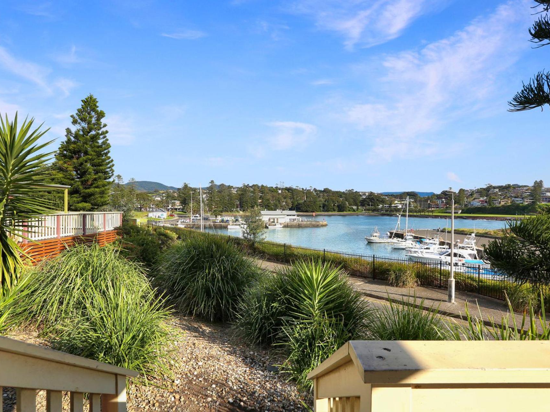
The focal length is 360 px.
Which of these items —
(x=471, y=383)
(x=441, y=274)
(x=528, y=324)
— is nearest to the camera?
(x=471, y=383)

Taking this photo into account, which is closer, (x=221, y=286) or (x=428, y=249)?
(x=221, y=286)

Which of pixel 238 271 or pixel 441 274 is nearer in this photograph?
pixel 238 271

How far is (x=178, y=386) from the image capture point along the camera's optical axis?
3953mm

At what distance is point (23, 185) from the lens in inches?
188

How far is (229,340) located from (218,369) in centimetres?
156

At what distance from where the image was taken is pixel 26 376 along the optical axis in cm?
114

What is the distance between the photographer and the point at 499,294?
12392mm

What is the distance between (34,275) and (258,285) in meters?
3.49

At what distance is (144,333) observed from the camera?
3.97 meters

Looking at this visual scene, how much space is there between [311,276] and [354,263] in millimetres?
12484

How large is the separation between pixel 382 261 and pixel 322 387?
52.1 feet

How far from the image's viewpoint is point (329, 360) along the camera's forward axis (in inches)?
49.6

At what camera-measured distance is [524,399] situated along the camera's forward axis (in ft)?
2.59

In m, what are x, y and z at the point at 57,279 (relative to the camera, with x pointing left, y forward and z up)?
(3.07, 5.03, -1.05)

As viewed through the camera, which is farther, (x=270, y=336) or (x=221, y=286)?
(x=221, y=286)

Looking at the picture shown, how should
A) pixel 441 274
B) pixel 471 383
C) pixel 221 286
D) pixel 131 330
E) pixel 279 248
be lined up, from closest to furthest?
pixel 471 383, pixel 131 330, pixel 221 286, pixel 441 274, pixel 279 248

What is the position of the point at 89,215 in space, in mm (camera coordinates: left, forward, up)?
(7100, 13608, -367)

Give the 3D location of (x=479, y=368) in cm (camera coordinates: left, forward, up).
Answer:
(-44, 76, -35)

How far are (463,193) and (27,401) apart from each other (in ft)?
187

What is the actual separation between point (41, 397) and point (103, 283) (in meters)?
1.80

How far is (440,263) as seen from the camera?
1502 cm

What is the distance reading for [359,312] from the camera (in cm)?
538
